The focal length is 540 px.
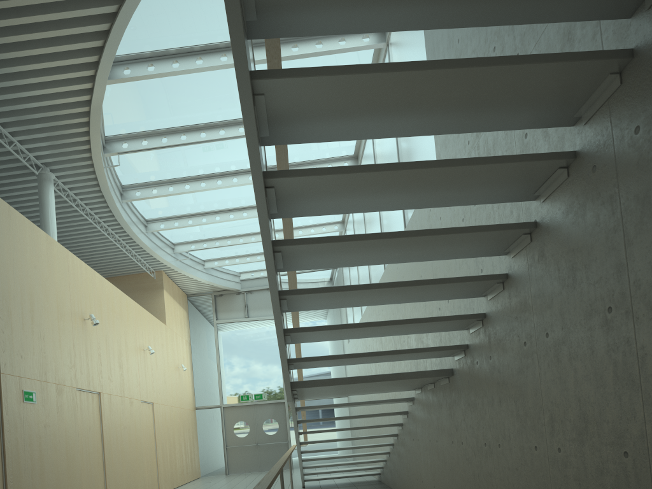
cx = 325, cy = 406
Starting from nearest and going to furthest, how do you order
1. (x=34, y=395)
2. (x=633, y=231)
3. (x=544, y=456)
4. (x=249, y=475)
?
(x=633, y=231) < (x=544, y=456) < (x=34, y=395) < (x=249, y=475)

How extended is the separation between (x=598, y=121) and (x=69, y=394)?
23.8ft

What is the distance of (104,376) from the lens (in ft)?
29.9

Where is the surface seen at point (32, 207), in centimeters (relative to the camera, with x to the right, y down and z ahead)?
(-497, -337, 916)

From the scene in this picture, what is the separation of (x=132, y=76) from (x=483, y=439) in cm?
610

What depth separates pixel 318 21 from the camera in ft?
6.61

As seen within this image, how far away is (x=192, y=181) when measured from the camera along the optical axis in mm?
10077

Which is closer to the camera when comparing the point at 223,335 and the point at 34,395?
the point at 34,395

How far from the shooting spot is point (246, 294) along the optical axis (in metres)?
16.9

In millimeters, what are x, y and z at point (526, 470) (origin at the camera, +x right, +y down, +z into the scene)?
(1310, 420, 3526)

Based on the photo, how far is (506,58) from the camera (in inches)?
83.4

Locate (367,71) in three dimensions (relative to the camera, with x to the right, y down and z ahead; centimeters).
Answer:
(16, -130, 209)

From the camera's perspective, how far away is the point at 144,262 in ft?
42.5

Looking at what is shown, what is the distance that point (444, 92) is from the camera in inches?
88.9

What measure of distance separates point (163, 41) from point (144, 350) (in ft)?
20.9

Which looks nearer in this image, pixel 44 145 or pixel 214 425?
pixel 44 145

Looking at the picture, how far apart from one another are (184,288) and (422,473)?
11471mm

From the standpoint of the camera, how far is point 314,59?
23.7 feet

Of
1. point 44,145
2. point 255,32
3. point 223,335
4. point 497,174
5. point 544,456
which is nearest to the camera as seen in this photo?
point 255,32

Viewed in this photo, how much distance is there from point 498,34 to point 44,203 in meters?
6.82

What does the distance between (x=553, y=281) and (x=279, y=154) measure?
189cm

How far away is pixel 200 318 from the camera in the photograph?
661 inches

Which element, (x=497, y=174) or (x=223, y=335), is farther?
(x=223, y=335)
